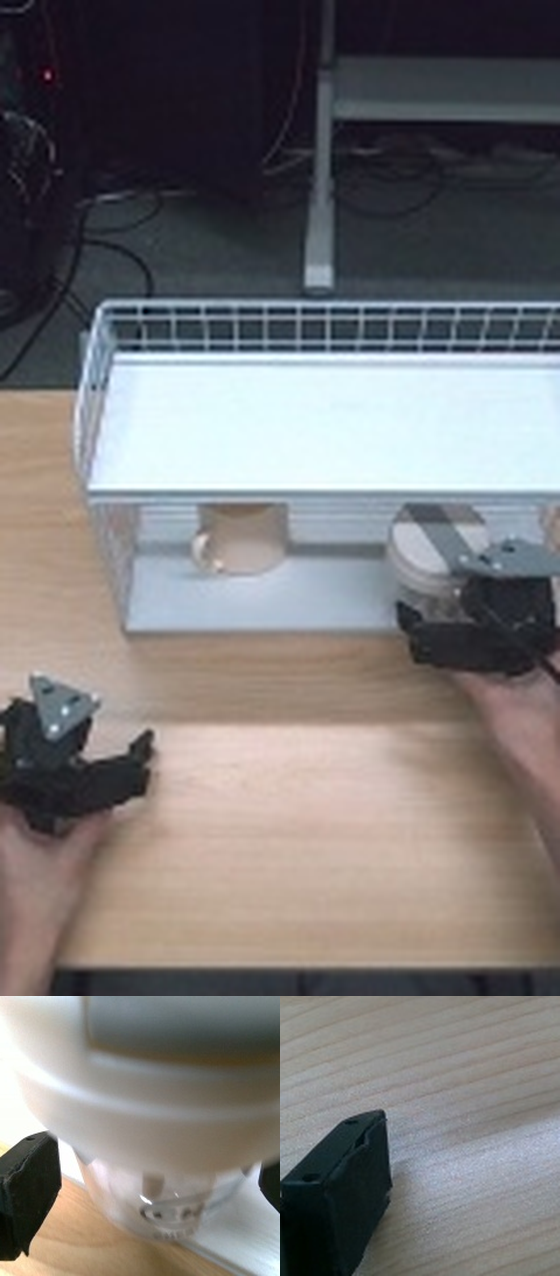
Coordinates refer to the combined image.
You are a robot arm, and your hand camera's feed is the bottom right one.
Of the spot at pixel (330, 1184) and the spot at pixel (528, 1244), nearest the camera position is the spot at pixel (330, 1184).
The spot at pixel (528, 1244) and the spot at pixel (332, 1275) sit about 5.1 cm from each other.
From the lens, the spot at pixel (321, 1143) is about 7.9 cm away.
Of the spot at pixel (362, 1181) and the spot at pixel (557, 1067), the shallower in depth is the spot at pixel (362, 1181).
